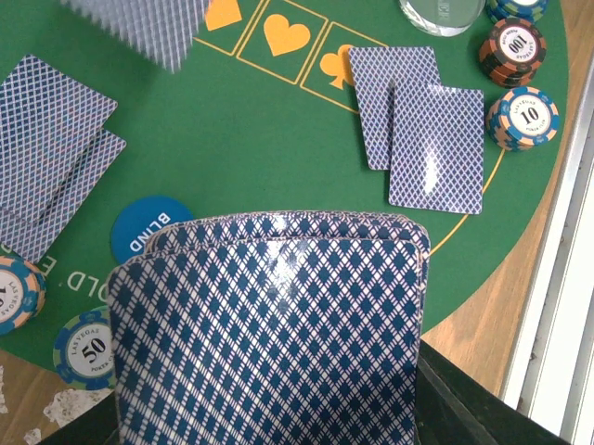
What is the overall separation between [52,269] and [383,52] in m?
0.243

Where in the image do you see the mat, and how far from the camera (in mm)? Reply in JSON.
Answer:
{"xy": [367, 190], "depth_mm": 228}

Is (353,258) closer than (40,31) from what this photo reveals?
Yes

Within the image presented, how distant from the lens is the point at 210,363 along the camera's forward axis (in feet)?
0.207

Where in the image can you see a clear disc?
[442,8]

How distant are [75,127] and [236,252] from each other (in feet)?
0.652

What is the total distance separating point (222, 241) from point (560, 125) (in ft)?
0.915

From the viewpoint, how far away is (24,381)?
19.4 cm

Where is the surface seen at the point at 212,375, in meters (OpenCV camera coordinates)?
(-0.015, 0.026, 0.063)

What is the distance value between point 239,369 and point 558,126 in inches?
10.19

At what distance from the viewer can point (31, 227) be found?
0.202m

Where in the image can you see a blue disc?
(148,227)

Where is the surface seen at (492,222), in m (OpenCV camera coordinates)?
(0.127, -0.003, 0.233)

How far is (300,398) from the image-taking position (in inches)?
2.66

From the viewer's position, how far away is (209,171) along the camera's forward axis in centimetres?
22.0

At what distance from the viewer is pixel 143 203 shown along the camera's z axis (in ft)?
0.691

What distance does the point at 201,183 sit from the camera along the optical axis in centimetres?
21.9

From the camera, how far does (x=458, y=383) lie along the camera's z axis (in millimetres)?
65

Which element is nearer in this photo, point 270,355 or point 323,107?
point 270,355
